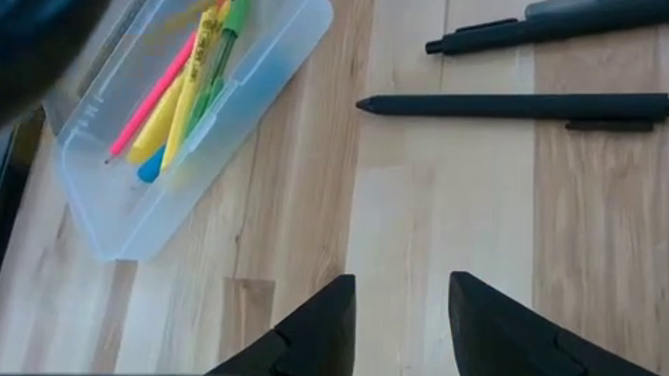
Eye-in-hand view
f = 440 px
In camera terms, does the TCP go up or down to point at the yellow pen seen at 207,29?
Up, toward the yellow pen seen at 207,29.
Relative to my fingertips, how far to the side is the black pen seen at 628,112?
0.087m to the right, approximately.
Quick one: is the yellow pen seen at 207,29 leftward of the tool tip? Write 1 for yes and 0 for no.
1
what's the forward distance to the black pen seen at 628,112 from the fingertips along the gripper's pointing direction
Roughly 0.068m ahead of the tips.
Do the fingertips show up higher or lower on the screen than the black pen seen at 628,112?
The fingertips are lower in the shot.
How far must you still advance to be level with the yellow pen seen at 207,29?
Roughly 0.227m ahead of the tips.
